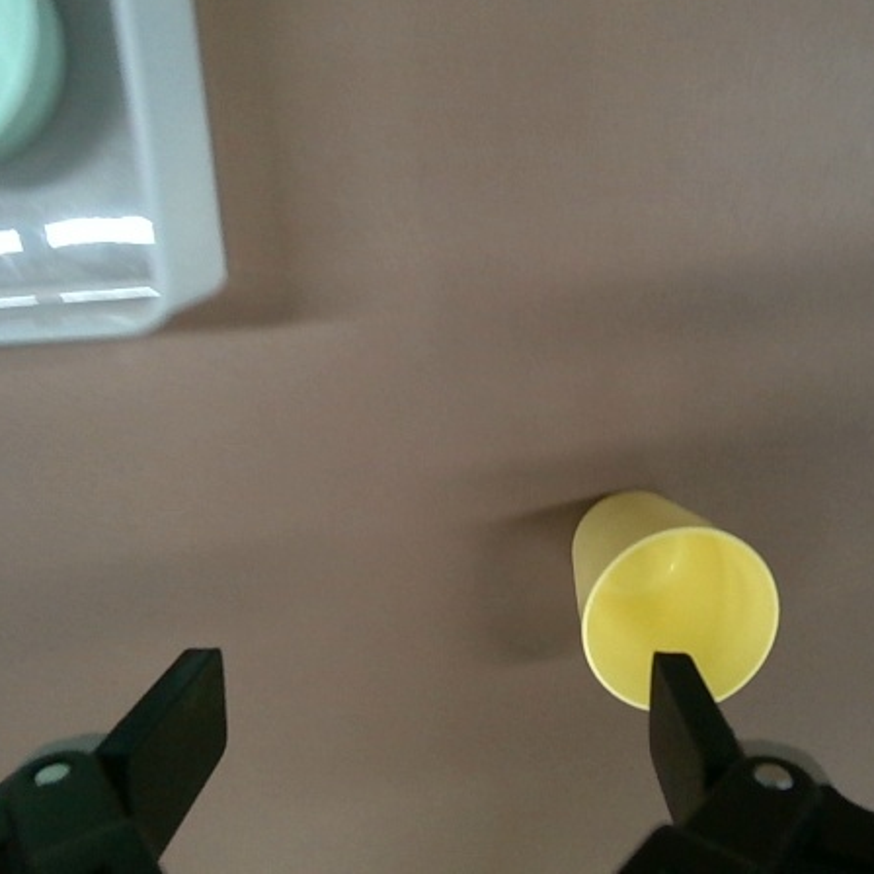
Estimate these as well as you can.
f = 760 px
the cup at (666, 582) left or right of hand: right
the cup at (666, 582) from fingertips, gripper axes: right: 96 mm, down: 34 mm and forward: 192 mm
